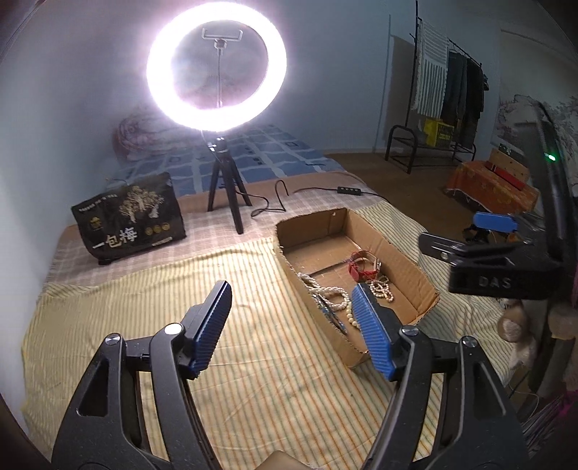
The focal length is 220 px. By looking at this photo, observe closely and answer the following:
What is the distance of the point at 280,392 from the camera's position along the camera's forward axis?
21.9cm

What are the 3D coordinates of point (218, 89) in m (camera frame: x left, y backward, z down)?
(0.131, -0.341, -0.258)

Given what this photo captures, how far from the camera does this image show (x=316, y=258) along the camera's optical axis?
1.325 feet

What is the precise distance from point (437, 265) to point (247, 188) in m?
0.539

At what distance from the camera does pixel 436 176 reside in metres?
1.782

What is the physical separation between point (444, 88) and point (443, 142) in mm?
593

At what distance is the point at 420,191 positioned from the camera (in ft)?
4.808

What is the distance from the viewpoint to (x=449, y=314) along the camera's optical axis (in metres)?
0.291

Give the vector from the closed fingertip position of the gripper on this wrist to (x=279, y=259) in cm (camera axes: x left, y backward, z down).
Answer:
(1.7, -23.9, 1.7)

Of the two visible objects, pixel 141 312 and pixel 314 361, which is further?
pixel 141 312

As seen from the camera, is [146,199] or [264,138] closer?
[146,199]

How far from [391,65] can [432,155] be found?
125.0 centimetres

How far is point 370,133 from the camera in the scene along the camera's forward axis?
2.038 meters

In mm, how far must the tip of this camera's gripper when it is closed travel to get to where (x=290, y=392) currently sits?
190

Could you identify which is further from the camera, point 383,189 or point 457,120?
point 457,120

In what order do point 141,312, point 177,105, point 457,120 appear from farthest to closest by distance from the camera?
1. point 457,120
2. point 177,105
3. point 141,312

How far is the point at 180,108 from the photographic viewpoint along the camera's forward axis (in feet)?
1.064

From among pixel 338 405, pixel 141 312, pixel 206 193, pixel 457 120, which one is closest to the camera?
pixel 338 405

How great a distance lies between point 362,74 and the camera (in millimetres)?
1611

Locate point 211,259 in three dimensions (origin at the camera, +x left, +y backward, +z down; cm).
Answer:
(14.7, -39.8, 5.9)

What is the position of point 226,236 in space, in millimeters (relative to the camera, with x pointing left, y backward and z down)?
(134, -462, 19)

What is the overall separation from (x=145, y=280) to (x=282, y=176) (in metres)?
0.547

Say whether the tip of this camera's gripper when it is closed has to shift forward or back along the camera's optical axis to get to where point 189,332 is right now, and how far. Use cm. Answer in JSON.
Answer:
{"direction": "back", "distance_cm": 5.5}

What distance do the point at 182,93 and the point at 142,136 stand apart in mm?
834

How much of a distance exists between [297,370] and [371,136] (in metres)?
2.294

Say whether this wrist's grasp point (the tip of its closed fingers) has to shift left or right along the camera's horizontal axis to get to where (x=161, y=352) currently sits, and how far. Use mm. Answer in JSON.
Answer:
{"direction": "left", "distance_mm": 46}

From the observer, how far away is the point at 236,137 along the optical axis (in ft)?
3.901
